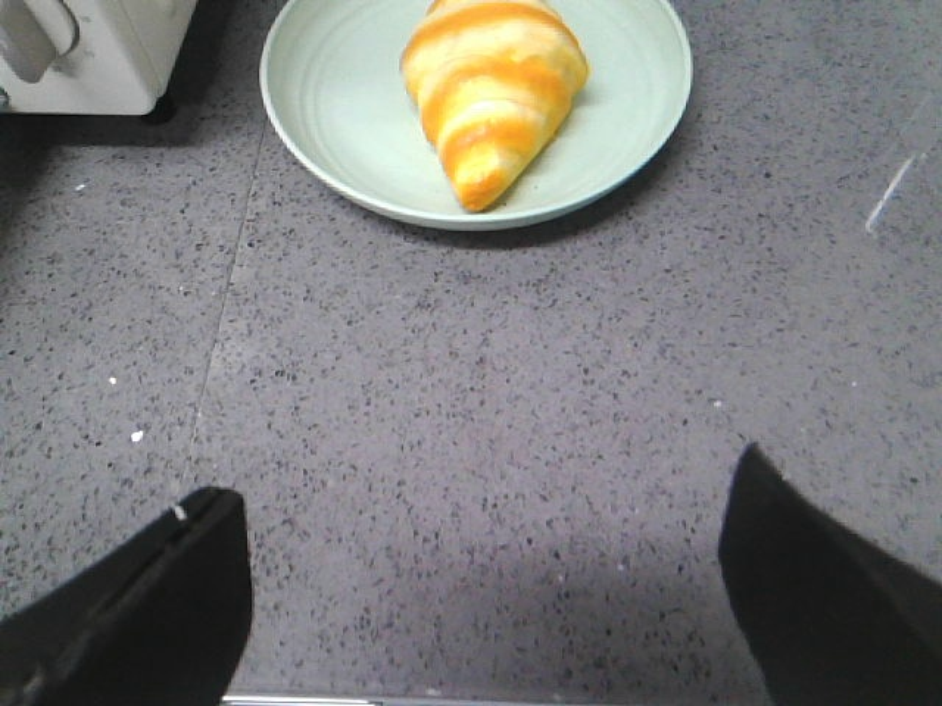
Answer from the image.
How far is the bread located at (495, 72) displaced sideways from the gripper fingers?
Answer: About 7 millimetres right, I think.
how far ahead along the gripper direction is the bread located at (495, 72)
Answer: The bread located at (495, 72) is 226 millimetres ahead.
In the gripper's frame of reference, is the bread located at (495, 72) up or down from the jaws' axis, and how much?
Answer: A correction of 67 millimetres up.
